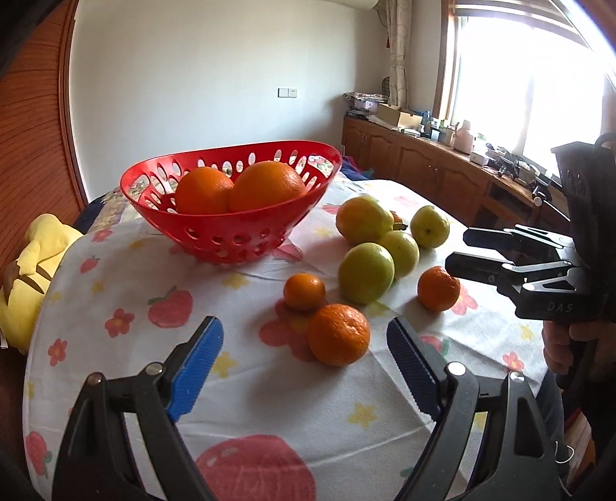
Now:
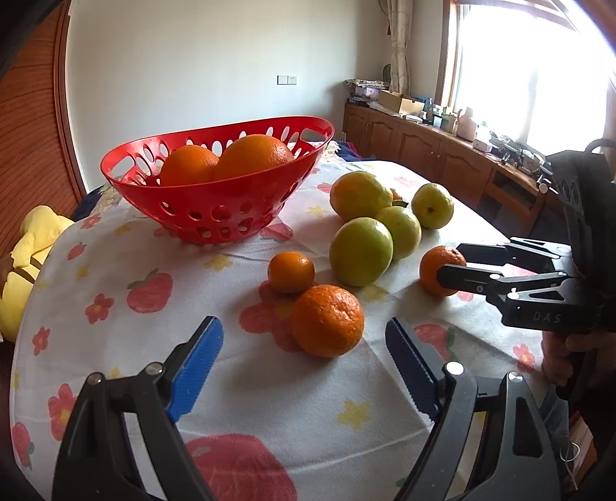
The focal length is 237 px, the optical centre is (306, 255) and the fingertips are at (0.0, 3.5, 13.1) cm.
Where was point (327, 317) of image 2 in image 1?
[340, 332]
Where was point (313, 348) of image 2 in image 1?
[326, 359]
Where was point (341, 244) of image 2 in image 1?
[348, 266]
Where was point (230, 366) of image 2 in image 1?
[252, 375]
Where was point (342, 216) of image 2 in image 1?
[347, 238]
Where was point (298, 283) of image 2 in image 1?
[311, 301]
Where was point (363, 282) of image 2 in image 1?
[367, 299]
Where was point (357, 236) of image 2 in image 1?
[363, 259]
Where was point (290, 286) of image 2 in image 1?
[303, 304]
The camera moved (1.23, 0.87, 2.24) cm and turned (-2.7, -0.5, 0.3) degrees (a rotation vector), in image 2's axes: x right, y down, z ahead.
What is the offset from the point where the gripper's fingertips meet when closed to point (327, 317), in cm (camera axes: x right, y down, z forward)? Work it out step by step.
In image 1: (340, 332)
Lens distortion: too large to triangulate
Depth by eye ≈ 12.6 cm
Right of the camera = (x − centre x) × depth / focal length = (327 − 306) × 12.6 / 237 = 1.1 cm
Down from the camera = (y − centre y) × depth / focal length = (317 − 255) × 12.6 / 237 = 3.3 cm
From the fingertips = (right, down, depth) − fingertips = (1.1, 3.3, 12.6) − (0.0, 3.5, 13.1) = (1.1, -0.2, -0.5) cm
Between the fingers? yes
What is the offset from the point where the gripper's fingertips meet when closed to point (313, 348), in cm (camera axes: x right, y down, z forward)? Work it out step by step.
In image 1: (326, 359)
Lens distortion: too large to triangulate
Depth by eye ≈ 13.0 cm
Right of the camera ≈ 0.4 cm
Down from the camera ≈ 5.4 cm
From the fingertips = (right, down, depth) − fingertips = (0.4, 5.4, 13.0) − (0.0, 3.5, 13.1) = (0.4, 1.9, -0.1) cm
Between the fingers? no
